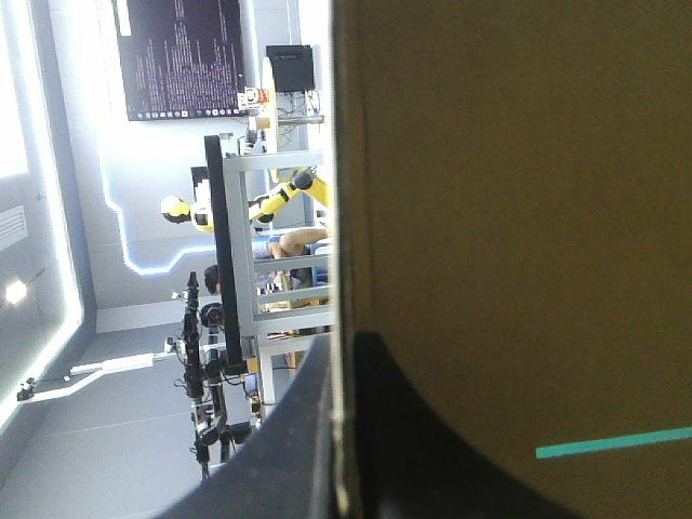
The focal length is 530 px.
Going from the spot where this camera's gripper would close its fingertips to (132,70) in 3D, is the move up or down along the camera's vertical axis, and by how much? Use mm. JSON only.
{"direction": "up", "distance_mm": 1392}

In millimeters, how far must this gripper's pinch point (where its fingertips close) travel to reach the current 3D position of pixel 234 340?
1509

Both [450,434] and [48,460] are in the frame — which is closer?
[450,434]

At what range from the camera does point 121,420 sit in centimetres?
388.7

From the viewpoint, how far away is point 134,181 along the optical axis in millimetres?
4746

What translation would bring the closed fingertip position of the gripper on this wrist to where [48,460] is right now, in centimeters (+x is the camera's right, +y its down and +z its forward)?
(-192.7, 146.1, 342.3)

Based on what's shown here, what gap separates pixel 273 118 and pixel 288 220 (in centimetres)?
109.8

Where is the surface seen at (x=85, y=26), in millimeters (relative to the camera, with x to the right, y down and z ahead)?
(-2084, -1686, 4404)

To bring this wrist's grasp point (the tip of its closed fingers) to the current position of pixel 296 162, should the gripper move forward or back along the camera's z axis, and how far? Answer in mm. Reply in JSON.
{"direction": "forward", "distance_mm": 1452}

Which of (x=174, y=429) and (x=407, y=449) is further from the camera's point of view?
(x=174, y=429)

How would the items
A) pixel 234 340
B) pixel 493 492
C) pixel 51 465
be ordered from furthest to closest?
pixel 51 465 → pixel 234 340 → pixel 493 492

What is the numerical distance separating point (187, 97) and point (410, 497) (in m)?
4.911

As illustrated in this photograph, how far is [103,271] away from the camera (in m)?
4.899

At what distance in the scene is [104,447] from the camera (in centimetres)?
364.4

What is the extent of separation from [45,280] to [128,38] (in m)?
2.090

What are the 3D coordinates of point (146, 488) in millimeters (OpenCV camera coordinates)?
(-1192, 1561, 3298)

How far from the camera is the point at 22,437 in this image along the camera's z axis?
144.21 inches

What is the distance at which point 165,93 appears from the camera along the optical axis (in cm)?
459.8

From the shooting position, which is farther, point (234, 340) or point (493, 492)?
point (234, 340)

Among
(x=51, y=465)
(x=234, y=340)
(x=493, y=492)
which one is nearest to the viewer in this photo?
(x=493, y=492)

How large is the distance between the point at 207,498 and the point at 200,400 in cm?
187.0

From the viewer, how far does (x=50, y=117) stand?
4.353 metres

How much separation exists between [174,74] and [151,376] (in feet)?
8.312

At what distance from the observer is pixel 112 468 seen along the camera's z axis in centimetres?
345.2

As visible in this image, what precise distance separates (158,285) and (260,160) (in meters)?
3.859

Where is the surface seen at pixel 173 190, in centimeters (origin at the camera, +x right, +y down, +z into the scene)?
(-150.9, -37.8, 481.0)

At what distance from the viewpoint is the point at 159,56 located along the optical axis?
451.8 cm
